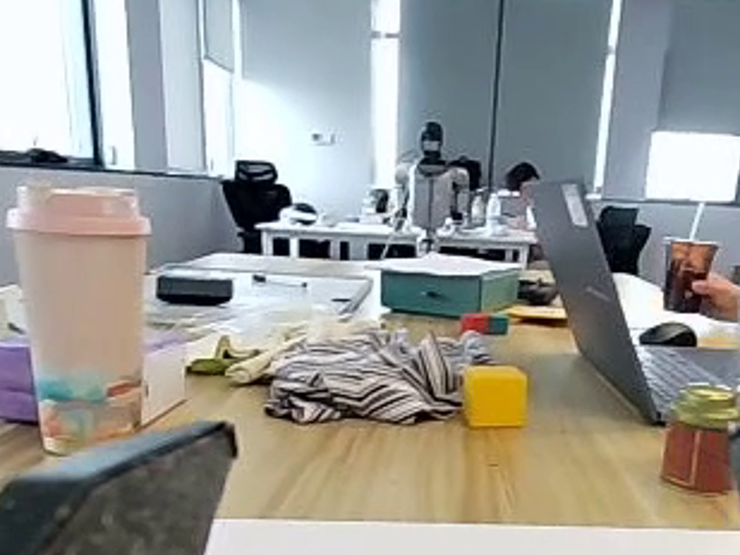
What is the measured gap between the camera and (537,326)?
1.013 meters

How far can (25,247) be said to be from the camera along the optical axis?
50.6 centimetres

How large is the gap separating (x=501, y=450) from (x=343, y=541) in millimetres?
194

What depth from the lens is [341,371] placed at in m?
0.651

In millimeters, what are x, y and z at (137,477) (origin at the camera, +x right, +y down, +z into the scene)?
(-23, 21, 75)

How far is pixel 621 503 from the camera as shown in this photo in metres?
0.443

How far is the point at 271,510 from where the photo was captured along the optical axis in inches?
17.05

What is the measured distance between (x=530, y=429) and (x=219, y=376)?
0.308 metres

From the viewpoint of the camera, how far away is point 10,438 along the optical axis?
0.542 m

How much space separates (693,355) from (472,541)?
58.8cm

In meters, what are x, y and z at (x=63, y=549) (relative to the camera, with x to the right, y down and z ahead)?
(-0.026, 0.023, 0.063)

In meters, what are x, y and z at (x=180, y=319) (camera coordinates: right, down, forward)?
(-0.229, 0.055, 0.926)

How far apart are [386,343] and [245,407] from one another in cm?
16.0

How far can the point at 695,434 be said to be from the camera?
45.3 cm

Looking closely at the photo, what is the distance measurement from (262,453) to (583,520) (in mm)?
231

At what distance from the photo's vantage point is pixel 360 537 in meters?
0.380

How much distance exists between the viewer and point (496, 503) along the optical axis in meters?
0.445
